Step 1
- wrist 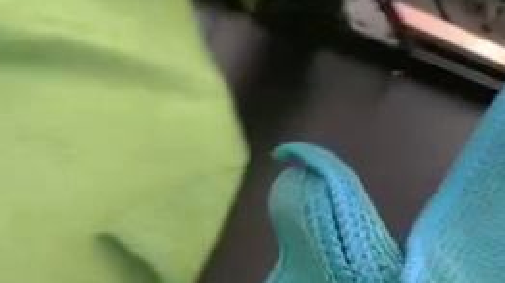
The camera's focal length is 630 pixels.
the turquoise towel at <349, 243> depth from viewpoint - 11cm.
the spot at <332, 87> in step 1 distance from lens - 51cm.
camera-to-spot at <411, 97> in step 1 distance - 55cm.
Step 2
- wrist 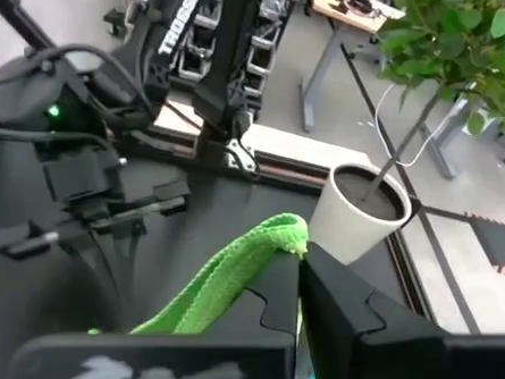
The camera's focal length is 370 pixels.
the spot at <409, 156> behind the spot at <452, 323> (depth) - 94cm.
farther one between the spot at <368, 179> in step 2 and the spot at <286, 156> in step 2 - The spot at <286, 156> in step 2.
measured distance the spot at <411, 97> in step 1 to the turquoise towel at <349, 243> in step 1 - 47cm.
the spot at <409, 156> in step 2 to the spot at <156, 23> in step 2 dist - 255cm.
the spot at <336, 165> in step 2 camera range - 55cm.
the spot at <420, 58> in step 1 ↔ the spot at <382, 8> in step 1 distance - 6cm.
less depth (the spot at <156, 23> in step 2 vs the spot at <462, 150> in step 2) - The spot at <156, 23> in step 2.
